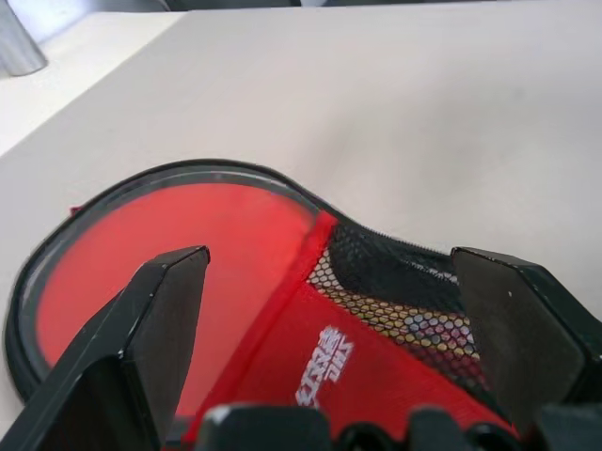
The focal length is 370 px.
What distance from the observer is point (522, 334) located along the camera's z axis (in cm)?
7.2

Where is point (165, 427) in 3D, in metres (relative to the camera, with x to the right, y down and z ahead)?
(-0.025, 0.038, 0.070)

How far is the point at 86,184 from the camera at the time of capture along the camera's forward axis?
0.299 meters

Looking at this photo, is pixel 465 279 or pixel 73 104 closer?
pixel 465 279

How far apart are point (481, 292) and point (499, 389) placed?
0.021 m

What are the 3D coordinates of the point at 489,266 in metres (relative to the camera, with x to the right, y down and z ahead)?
(0.044, 0.009, 0.085)

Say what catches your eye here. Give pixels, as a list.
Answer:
- mesh pocket [403,306]

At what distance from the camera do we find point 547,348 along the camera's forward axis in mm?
65

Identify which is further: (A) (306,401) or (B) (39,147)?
(B) (39,147)

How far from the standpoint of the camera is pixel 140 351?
62 mm

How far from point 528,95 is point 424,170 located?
0.124m

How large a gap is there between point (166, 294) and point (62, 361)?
0.020 metres

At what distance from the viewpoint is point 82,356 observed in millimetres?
57

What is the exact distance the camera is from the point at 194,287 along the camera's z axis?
0.301 ft

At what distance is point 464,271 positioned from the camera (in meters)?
0.098

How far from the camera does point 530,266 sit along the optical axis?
0.075 metres

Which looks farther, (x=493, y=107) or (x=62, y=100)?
(x=62, y=100)

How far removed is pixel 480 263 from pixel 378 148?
0.673ft
